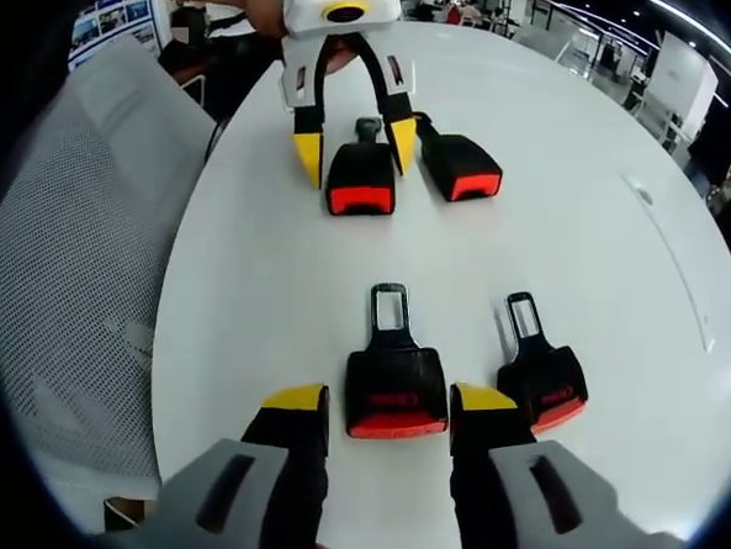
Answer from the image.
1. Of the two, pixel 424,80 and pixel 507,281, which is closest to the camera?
pixel 507,281
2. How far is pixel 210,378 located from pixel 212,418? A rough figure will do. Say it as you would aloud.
twenty-eight millimetres
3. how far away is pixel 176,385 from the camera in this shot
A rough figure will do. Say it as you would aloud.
one hundred thirty-seven millimetres
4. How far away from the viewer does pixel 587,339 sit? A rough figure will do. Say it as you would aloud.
one hundred forty-five millimetres
